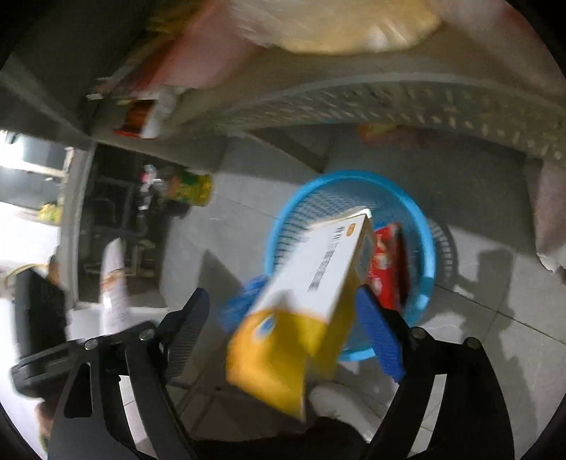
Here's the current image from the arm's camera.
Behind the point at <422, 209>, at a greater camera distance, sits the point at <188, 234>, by 80.3 cm.
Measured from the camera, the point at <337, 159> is 52.9 cm away.
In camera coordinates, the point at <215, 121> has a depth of 29.8 cm.
